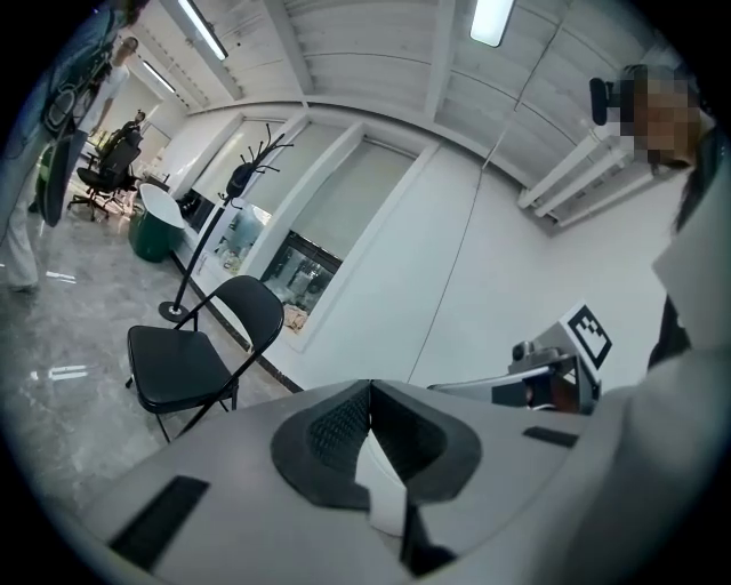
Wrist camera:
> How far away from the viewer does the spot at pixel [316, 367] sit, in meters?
1.256 meters
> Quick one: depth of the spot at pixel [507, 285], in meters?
1.147 meters
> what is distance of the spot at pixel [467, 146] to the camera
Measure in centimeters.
118.2 centimeters
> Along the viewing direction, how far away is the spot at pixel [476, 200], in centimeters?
125.1 centimeters
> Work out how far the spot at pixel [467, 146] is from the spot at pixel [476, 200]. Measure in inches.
22.2 inches
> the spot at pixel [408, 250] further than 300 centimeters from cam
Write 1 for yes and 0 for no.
0
